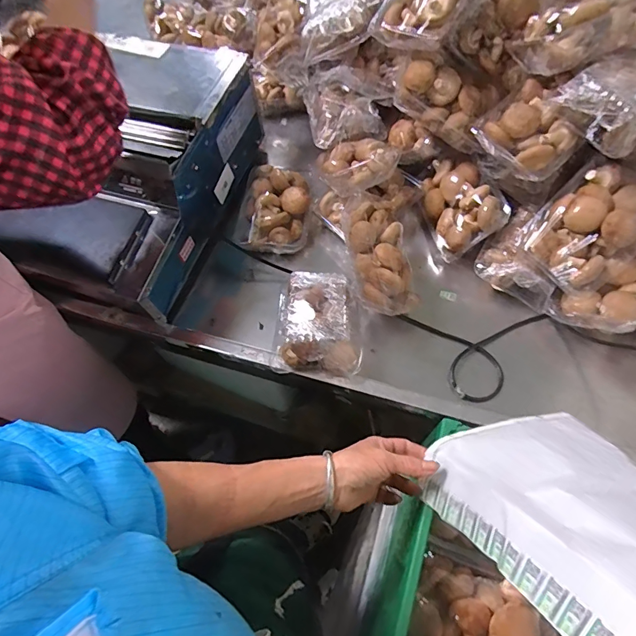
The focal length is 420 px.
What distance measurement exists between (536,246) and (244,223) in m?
0.438

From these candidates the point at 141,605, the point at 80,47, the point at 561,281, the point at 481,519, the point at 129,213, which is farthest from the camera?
the point at 129,213

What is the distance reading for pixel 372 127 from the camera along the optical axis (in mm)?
689

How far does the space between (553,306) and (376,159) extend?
32.8 cm

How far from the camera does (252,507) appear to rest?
37.9cm

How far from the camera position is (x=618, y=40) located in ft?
1.643

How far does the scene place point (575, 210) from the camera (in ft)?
1.745

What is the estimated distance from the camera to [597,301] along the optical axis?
0.543 m

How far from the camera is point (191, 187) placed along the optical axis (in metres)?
0.621

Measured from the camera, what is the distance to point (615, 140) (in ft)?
1.604

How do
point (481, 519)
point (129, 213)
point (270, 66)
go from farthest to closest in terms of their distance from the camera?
point (270, 66), point (129, 213), point (481, 519)

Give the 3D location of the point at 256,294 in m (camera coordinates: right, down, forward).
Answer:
(-0.102, -0.039, 0.689)

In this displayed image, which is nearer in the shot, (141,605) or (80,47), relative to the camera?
(141,605)

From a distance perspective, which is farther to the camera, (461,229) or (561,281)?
(461,229)

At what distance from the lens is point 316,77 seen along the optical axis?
0.747m

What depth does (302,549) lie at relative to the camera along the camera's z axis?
1039 mm

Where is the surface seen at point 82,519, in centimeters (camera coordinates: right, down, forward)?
(-12.3, 10.6, 21.6)

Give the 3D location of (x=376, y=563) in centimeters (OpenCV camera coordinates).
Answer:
(8.9, 37.6, 63.2)

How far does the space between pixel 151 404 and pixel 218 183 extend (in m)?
0.768

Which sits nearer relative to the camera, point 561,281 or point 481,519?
point 481,519

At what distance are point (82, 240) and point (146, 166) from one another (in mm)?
148

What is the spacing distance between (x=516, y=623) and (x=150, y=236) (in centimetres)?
68.2

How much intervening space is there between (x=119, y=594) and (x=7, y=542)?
53 millimetres
